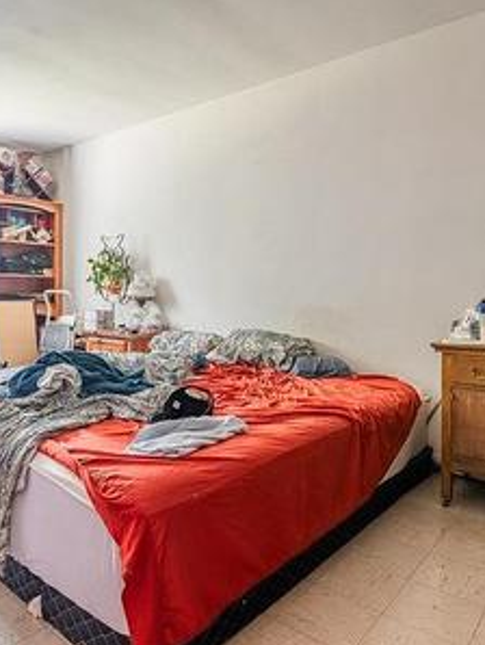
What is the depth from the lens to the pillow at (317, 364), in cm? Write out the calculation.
Edges: (290, 367), (350, 367)
Physical size parallel to the image plane ~ 36.0 cm
Size in pixels = 350 - 290 = 60 px
Focal length ~ 480 px
Distance = focal length * physical size / size in pixels = 480 * 36.0 / 60 = 288.0 cm
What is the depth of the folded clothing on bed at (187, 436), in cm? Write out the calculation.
Edges: (128, 444), (246, 429)
Physical size parallel to the image plane ~ 39.1 cm
Size in pixels = sqrt((246 - 128)**2 + (444 - 429)**2) = 119 px
Distance = focal length * physical size / size in pixels = 480 * 39.1 / 119 = 157.7 cm
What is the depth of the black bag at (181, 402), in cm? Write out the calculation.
Edges: (153, 414), (214, 407)
Physical size parallel to the image plane ~ 23.1 cm
Size in pixels = sqrt((214 - 153)**2 + (414 - 407)**2) = 61 px
Distance = focal length * physical size / size in pixels = 480 * 23.1 / 61 = 181.8 cm
